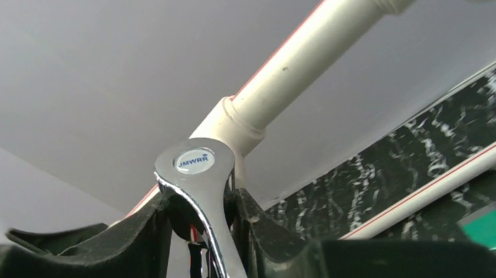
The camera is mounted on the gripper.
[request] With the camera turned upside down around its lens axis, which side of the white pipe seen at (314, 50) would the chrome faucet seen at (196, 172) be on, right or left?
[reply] right
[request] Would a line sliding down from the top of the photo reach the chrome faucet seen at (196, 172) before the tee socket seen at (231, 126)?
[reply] no
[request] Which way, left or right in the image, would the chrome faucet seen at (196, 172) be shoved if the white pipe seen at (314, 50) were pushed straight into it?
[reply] left
